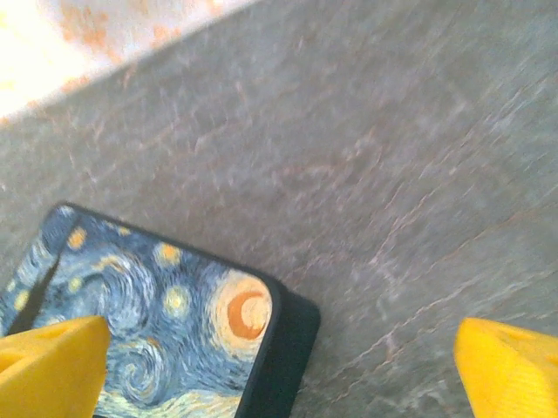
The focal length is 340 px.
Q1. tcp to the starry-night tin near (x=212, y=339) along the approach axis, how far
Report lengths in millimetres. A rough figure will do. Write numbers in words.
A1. Thirty-six millimetres

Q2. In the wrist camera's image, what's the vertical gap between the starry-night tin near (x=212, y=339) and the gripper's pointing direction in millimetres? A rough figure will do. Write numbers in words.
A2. Down: forty-one millimetres

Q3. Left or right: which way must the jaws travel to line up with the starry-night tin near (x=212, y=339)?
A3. Left

